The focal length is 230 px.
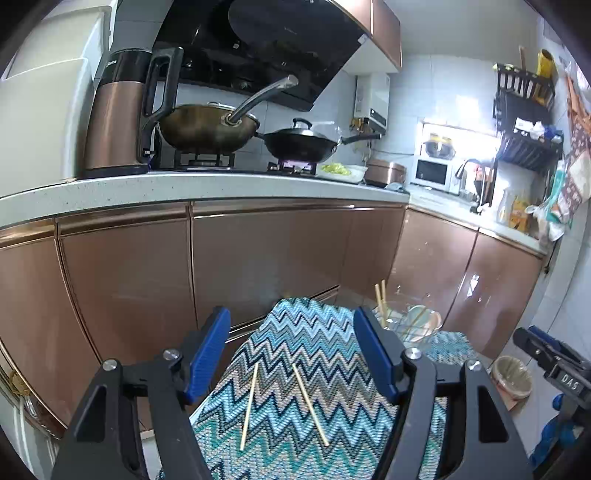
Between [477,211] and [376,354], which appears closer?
[376,354]

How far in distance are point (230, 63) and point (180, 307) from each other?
0.909m

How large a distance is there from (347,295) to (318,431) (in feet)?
2.384

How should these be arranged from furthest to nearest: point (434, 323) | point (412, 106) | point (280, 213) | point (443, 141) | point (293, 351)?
1. point (412, 106)
2. point (443, 141)
3. point (280, 213)
4. point (293, 351)
5. point (434, 323)

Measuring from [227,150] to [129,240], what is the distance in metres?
0.435

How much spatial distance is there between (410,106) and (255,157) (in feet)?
4.729

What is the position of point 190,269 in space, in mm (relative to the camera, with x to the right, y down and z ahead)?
(-203, 42, 418)

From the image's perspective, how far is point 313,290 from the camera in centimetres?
75.2

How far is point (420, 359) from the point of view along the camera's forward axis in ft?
0.231

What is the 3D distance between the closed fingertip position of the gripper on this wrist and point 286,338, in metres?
0.398

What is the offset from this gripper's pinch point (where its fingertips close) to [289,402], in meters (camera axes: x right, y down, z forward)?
(-0.006, 0.232, 0.195)

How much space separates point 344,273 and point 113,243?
77.2cm

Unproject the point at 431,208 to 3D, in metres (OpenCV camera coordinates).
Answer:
(0.762, -0.218, 1.061)

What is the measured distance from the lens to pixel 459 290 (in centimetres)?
98.9

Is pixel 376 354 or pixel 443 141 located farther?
pixel 443 141

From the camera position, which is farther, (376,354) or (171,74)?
(171,74)

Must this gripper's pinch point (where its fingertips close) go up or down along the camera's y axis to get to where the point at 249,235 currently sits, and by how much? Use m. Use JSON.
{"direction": "up", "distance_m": 0.064}

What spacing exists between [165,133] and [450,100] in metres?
1.950

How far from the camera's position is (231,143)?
1.960 feet

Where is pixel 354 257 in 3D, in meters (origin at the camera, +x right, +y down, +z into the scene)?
(0.246, 0.036, 0.884)

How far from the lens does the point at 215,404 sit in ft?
0.968

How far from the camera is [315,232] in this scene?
2.145ft

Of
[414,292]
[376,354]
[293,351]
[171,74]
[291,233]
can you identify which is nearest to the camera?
[376,354]

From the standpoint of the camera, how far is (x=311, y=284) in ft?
2.410

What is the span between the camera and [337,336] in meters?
0.521

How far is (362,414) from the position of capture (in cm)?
30.5

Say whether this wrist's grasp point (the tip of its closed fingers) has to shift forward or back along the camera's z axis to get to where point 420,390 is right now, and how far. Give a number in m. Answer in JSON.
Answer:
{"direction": "back", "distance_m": 0.075}
